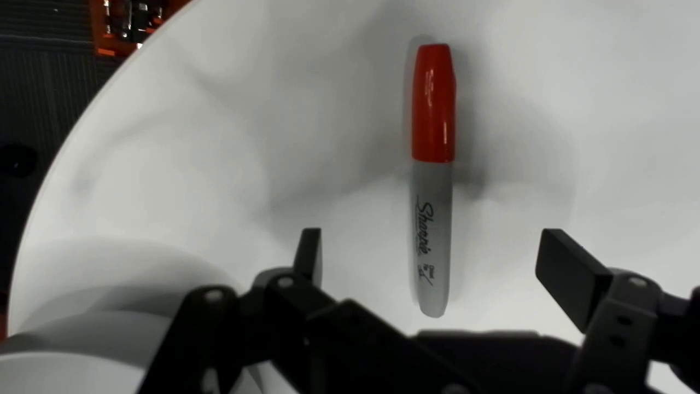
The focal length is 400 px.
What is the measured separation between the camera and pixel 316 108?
0.622 ft

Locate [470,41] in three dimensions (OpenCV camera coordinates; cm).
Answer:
(5.2, -7.1, 18.2)

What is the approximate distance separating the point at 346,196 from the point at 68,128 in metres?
1.001

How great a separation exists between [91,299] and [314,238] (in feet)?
0.517

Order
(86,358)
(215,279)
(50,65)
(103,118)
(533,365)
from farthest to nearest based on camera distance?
(50,65), (215,279), (103,118), (86,358), (533,365)

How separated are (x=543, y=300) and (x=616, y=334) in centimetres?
15.9

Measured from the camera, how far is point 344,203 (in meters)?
0.209

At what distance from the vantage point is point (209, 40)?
17.6cm

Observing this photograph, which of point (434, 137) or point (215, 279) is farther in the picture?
point (215, 279)

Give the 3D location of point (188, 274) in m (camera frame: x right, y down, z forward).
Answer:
(-0.090, 0.042, 0.220)

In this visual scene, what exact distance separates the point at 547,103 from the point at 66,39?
103.0cm

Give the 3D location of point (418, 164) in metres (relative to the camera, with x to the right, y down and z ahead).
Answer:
(0.030, -0.016, 0.190)

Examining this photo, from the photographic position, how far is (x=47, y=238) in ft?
0.681

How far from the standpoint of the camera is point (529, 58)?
185mm

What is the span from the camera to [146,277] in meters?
0.219

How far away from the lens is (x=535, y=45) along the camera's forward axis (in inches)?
7.21

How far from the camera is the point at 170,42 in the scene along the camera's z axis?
176 millimetres

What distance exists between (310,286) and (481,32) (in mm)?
138

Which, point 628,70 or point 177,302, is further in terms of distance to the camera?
point 177,302

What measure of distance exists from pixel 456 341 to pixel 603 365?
0.030 m

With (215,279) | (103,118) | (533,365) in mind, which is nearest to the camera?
(533,365)

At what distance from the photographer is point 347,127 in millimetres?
194

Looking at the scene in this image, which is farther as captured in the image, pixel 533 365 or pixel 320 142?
pixel 320 142
